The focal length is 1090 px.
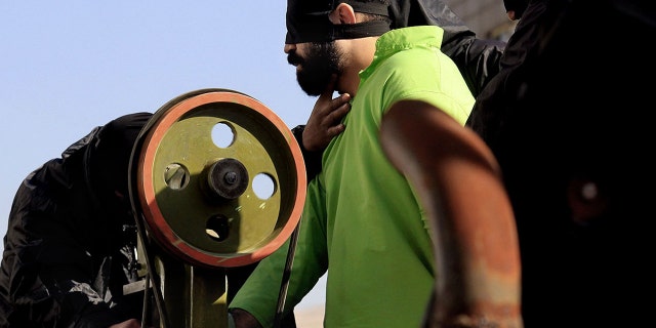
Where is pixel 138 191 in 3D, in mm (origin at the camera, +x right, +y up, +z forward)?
(-482, -69, 2789)

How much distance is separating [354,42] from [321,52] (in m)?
0.11

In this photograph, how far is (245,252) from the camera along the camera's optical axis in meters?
2.88

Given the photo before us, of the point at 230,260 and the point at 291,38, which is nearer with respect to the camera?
the point at 230,260

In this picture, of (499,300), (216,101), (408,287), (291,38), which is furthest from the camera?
(291,38)

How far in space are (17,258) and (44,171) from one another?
441 millimetres

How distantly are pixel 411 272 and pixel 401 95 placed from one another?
40 centimetres

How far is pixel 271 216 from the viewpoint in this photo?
9.66 ft

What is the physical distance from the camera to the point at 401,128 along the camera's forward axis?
4.24 feet

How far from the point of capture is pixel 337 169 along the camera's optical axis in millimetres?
2795

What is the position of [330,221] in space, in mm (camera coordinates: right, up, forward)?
(7, -148, 2795)

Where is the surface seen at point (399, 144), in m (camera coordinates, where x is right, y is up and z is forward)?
(0.08, 0.02, 1.28)

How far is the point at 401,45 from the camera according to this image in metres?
2.80

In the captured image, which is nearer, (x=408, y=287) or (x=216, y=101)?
(x=408, y=287)

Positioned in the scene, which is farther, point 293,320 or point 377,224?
point 293,320

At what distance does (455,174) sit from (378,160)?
1.38m

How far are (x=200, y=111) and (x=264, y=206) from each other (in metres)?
0.31

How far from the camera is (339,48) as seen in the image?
336 centimetres

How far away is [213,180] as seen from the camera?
2.80 metres

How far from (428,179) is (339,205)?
147 centimetres

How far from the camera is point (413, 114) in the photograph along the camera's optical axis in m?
1.30

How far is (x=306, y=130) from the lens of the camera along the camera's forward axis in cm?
332

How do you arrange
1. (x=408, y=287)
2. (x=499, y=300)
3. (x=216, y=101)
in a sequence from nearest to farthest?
(x=499, y=300) → (x=408, y=287) → (x=216, y=101)
